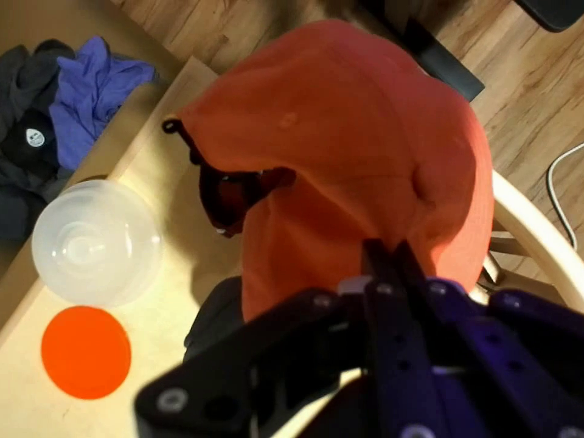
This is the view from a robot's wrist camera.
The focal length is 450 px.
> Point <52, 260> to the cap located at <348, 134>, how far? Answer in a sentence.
Measured point to point, point <52, 260> and the cap located at <348, 134> are 63.4 centimetres apart.
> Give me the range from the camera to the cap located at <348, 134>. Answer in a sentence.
In camera coordinates, the cap located at <348, 134> has a depth of 16.3 centimetres.
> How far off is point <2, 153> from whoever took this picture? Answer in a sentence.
Judging by eye, point <2, 153> is 92.8 centimetres from the camera.
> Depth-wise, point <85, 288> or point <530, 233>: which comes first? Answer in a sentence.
Looking at point <85, 288> and point <530, 233>, what sits nearer the lens is point <530, 233>.
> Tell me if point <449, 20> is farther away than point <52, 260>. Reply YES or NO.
YES
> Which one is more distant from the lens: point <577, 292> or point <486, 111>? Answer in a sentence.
Out of point <577, 292> and point <486, 111>, the one further from the camera is point <486, 111>.
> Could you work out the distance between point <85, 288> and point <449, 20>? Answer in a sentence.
A straight line from point <85, 288> to point <449, 20> would be 122.9 centimetres long.
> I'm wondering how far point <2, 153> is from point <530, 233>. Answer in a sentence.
Going straight from point <530, 233> to point <2, 153> covers 97.4 centimetres.
